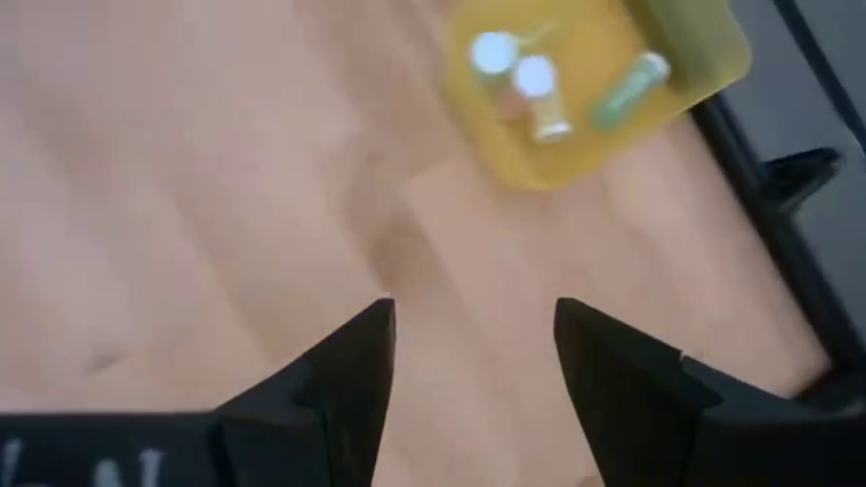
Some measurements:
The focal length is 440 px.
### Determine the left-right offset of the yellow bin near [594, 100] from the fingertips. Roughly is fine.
Right by 5 inches.

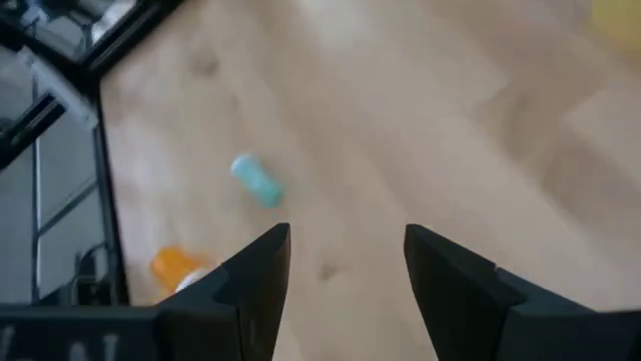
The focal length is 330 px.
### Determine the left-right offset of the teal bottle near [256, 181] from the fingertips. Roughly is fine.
Left by 3 inches.

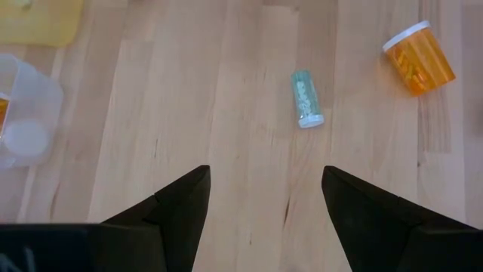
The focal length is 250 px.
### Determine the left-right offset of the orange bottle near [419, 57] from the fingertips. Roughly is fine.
Right by 7 inches.

